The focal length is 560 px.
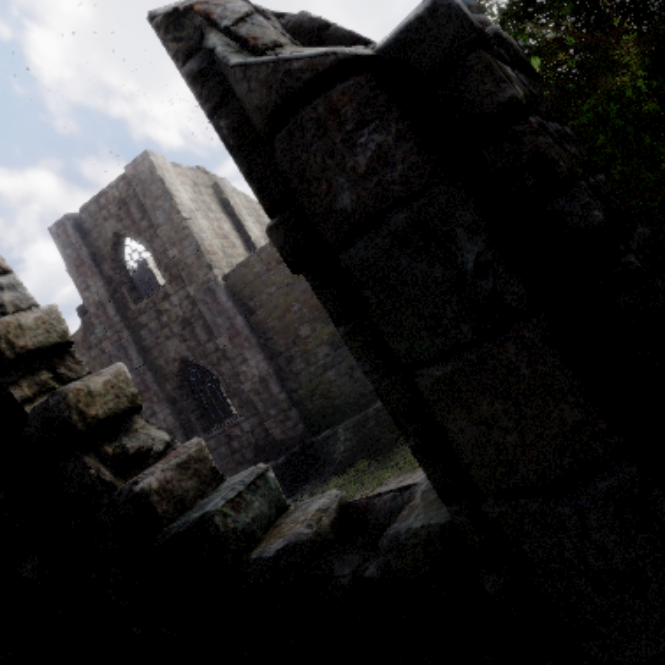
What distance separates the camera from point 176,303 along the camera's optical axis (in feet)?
72.8

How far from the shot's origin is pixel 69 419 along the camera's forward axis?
15.2 ft

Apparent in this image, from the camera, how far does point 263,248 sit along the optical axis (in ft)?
68.3

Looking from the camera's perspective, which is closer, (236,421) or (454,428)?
(454,428)

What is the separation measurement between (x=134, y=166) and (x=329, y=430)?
12797 mm

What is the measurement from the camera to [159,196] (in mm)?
21411

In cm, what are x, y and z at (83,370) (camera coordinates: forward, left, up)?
(552, 251, -37)

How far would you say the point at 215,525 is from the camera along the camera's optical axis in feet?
13.4

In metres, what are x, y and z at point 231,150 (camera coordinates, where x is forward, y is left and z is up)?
(2.90, 0.55, 0.98)

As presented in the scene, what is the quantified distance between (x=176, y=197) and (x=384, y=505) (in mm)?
19686

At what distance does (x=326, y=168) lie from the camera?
233 centimetres

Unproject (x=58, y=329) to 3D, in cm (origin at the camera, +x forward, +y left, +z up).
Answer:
(543, 275, 3)

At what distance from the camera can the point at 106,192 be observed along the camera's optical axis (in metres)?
22.4

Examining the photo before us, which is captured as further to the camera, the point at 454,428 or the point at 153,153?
the point at 153,153

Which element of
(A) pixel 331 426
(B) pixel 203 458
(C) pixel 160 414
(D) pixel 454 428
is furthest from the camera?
(C) pixel 160 414

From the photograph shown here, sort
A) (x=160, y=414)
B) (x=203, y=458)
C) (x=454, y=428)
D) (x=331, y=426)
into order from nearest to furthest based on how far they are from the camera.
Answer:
(x=454, y=428), (x=203, y=458), (x=331, y=426), (x=160, y=414)

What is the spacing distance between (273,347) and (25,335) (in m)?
16.3

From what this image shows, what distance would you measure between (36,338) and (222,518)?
2.62 m

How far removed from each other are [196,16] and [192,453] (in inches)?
136

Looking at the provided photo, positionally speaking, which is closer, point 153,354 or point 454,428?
point 454,428

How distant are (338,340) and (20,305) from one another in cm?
1548

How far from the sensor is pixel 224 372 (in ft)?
72.2

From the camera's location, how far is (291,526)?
165 inches
